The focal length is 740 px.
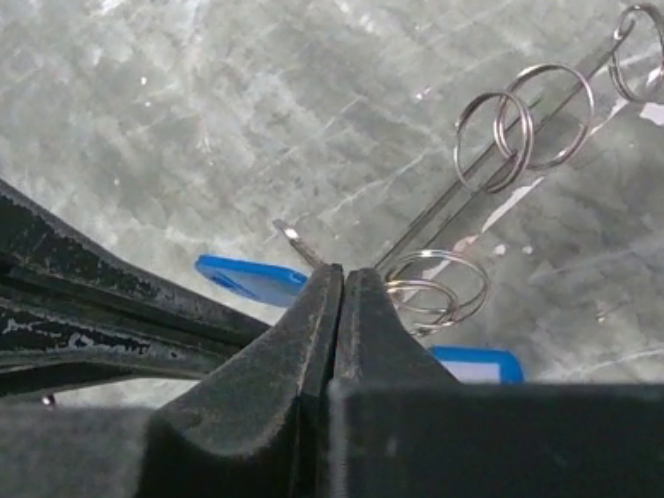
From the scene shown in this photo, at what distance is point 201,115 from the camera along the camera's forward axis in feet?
0.97

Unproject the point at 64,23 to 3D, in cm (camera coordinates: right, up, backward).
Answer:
(-12.5, 10.6, -34.8)

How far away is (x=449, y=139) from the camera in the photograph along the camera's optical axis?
238 mm

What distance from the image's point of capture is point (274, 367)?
93 mm

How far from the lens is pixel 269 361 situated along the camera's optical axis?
0.10m

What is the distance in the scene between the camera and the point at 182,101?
30.4 cm

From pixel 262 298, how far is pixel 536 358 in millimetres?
93

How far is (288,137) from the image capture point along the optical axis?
0.896 feet

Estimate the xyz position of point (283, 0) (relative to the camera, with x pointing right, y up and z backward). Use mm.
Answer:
(-19, 95, -279)

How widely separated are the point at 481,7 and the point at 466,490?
226 millimetres

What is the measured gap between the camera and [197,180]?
296mm

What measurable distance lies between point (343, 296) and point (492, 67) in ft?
0.45

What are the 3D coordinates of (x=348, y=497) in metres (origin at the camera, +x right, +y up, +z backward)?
(0.001, -0.010, -0.032)

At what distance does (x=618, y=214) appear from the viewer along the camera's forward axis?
8.19 inches

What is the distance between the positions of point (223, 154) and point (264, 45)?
4.5cm

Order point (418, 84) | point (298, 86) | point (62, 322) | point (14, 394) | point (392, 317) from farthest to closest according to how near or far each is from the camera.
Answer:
point (298, 86), point (418, 84), point (14, 394), point (62, 322), point (392, 317)

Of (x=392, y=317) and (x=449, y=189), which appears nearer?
(x=392, y=317)

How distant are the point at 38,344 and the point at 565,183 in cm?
15.1

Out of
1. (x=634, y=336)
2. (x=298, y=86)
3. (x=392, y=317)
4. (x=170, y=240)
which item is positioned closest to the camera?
(x=392, y=317)

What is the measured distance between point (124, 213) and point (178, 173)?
0.03m

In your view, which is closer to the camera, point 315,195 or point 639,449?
point 639,449

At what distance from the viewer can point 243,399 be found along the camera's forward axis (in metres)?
0.08

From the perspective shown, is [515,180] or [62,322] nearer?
[62,322]
